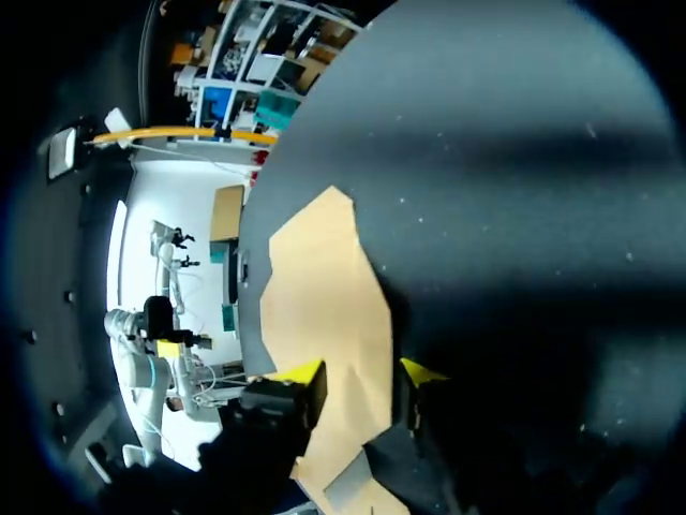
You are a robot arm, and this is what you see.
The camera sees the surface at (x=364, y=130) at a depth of 13.3 centimetres.
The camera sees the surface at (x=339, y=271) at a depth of 14.9 centimetres.
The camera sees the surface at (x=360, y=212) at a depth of 13.5 centimetres.
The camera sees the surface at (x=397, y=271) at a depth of 11.1 centimetres.
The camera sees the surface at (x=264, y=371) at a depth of 37.1 centimetres.
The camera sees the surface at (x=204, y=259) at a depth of 253.4 centimetres.
